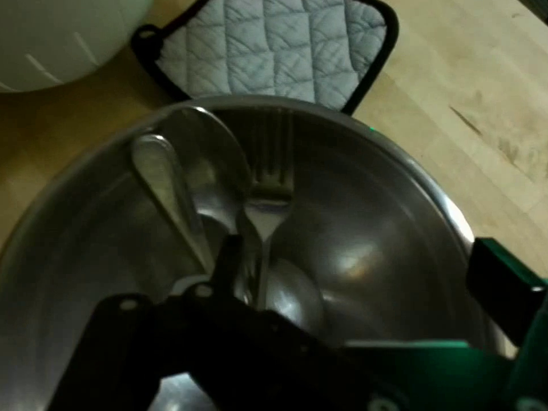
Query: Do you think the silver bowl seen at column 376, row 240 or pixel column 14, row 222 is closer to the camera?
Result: The silver bowl seen at column 376, row 240
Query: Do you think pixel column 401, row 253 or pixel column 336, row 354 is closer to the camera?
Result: Pixel column 336, row 354
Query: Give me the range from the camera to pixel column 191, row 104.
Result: 0.20 m
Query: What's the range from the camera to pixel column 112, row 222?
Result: 0.21 m
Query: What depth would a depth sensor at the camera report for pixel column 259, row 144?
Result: 0.21 m
